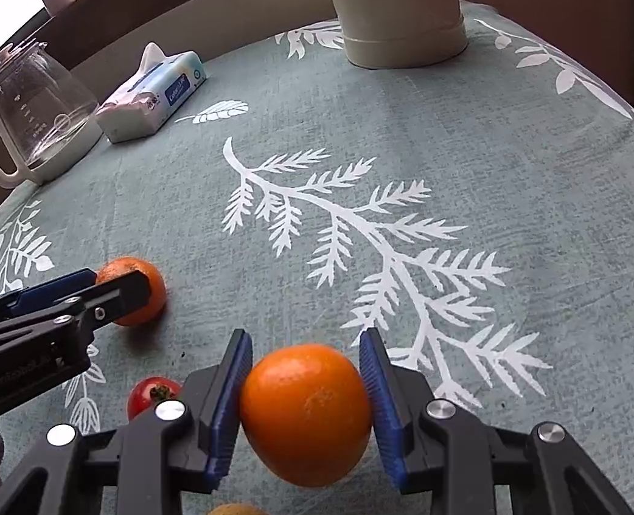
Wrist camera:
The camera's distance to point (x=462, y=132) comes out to 209 millimetres.
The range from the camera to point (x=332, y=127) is 251 millimetres.
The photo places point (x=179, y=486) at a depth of 63 millimetres.
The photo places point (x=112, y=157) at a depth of 357 millimetres.
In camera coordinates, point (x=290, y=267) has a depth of 181 millimetres.
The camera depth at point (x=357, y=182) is 209 millimetres.
